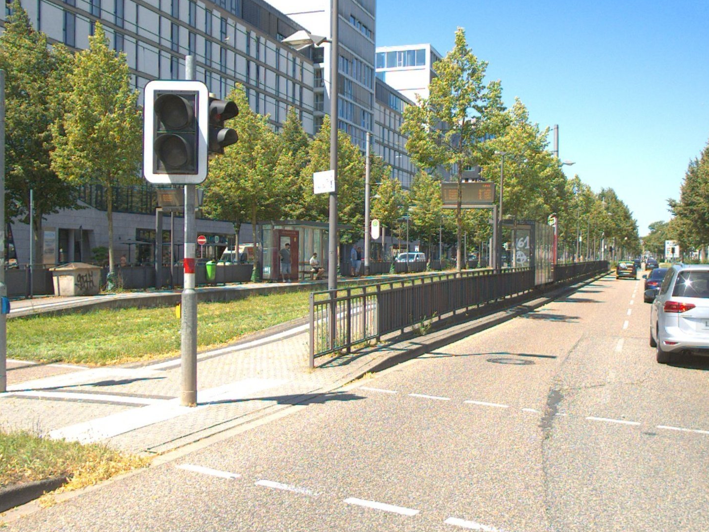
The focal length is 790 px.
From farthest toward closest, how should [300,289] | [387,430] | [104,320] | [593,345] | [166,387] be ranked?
[300,289]
[104,320]
[593,345]
[166,387]
[387,430]

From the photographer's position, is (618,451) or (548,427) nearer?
(618,451)

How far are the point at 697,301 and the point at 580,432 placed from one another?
17.7ft

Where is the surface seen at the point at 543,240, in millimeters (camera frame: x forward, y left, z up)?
(32660, -7818, 994)

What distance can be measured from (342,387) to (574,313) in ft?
57.9

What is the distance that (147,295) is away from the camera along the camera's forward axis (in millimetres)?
26277

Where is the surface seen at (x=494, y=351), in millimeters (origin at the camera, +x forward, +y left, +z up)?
(14390, -2528, -1483)

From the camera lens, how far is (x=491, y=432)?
24.7ft

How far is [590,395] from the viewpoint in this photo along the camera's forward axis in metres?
9.72

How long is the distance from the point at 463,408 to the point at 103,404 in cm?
387

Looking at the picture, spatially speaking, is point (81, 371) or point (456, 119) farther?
point (456, 119)

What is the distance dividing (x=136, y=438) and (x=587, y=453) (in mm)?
3735

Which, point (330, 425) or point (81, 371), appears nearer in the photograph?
point (330, 425)

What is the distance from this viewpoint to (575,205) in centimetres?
4900

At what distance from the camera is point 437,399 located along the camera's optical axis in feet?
30.5

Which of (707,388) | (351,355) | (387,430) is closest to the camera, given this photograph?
(387,430)

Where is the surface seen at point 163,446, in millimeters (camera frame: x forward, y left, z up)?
(6281, 1498, -1344)

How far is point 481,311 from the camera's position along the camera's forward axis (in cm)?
2066

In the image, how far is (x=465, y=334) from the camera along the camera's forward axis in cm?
1610

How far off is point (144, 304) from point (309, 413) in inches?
608

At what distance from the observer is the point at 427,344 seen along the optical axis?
45.4 ft

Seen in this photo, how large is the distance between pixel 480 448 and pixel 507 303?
1734 centimetres

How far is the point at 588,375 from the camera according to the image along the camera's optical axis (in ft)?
38.4
